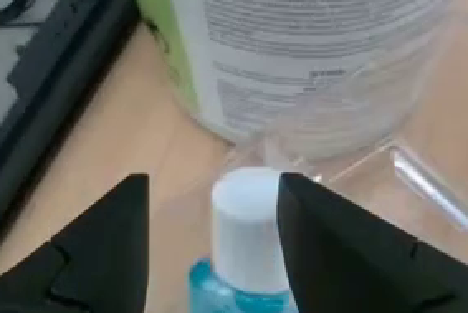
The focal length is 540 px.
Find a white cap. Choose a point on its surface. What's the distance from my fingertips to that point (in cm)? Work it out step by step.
Where the fingertips would meet: at (211, 191), depth ~ 11.0 cm
White cap: at (247, 244), depth ~ 11.7 cm
Ahead = object depth - fingertip depth = 11.7 - 11.0 = 0.7 cm
Right of the fingertips ~ 0.9 cm
Down from the fingertips ~ 1.3 cm
Distance = sqrt(ahead**2 + right**2 + down**2) = sqrt(0.7**2 + 0.9**2 + 1.3**2) = 1.7 cm
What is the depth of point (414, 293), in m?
0.06
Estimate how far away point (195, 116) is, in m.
0.20
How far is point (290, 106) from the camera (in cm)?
15.7
